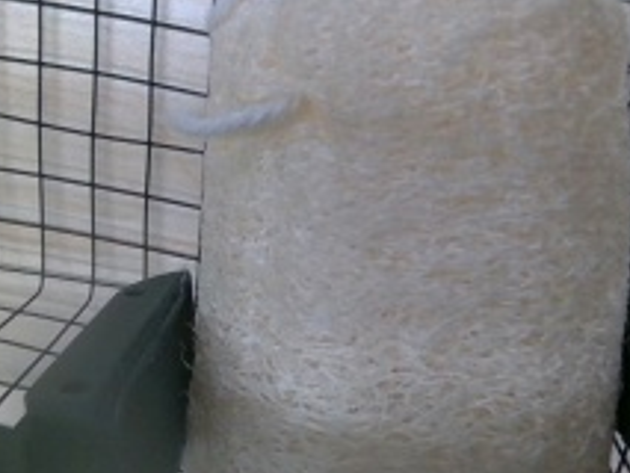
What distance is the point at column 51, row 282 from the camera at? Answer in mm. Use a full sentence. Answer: In this image, the depth of the point at column 51, row 282 is roughly 167 millimetres.
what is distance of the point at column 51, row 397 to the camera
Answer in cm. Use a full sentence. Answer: The depth of the point at column 51, row 397 is 7 centimetres.
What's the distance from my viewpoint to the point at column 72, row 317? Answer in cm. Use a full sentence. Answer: Measured from the camera, the point at column 72, row 317 is 17 centimetres away.
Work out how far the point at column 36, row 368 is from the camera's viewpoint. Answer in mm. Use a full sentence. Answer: The depth of the point at column 36, row 368 is 175 millimetres.
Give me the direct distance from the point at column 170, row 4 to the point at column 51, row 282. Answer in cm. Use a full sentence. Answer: A string stretched from the point at column 170, row 4 to the point at column 51, row 282 would measure 8 centimetres.
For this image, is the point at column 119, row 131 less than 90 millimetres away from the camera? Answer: no
